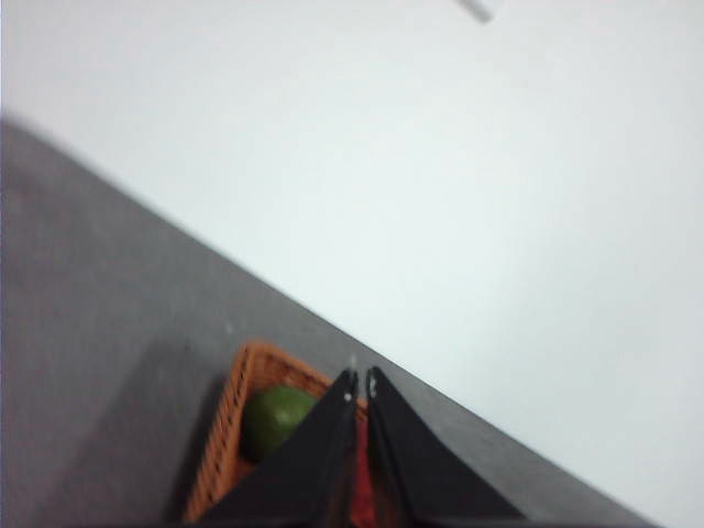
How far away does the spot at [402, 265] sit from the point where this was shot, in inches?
Looks like 30.6 inches.
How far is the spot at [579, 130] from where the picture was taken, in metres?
Maybe 0.743 metres.
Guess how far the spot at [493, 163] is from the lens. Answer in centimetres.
74.5 centimetres or so.
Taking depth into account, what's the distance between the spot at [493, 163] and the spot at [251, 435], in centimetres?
Roughly 54.4 centimetres in a straight line.
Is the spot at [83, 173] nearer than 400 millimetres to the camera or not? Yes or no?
No.
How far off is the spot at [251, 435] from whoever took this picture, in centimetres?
About 36.1 centimetres from the camera.
